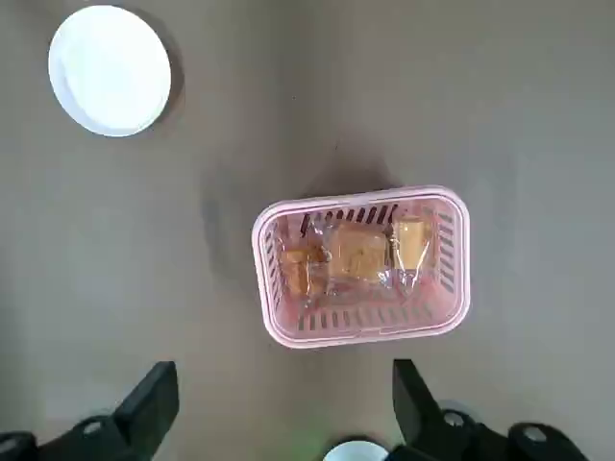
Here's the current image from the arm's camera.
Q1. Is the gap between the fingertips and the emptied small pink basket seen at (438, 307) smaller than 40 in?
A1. yes

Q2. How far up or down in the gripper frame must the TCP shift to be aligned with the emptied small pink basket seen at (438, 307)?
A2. down by 4.0 in

